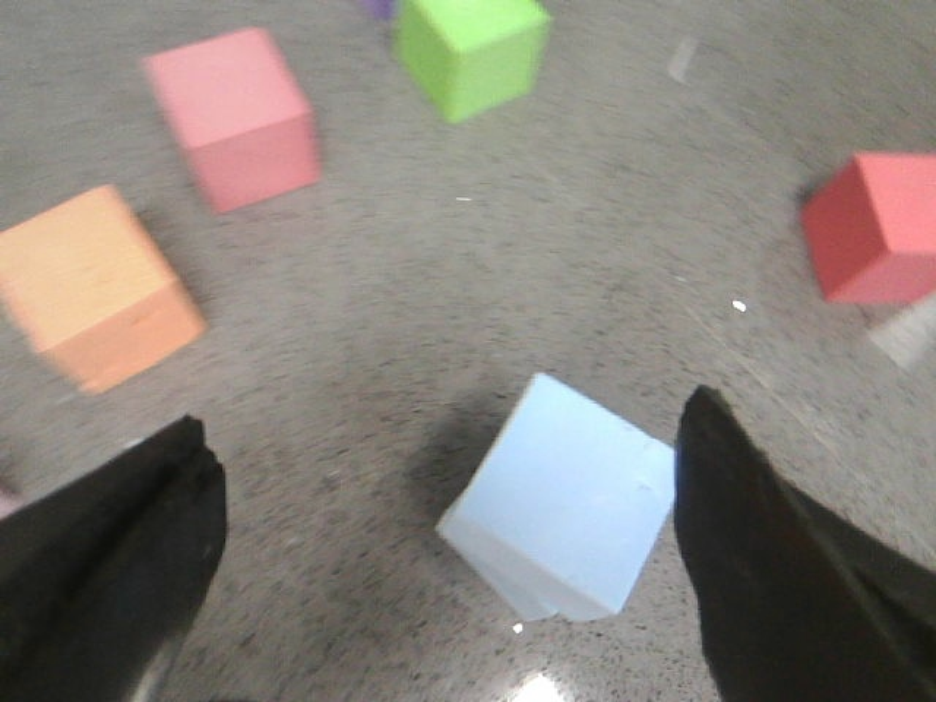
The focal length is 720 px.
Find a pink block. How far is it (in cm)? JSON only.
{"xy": [236, 106], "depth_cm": 35.0}
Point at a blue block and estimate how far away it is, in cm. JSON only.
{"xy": [557, 519], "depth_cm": 23.2}
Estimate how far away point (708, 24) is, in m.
0.507
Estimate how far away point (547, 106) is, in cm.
45.7
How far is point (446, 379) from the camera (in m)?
0.375
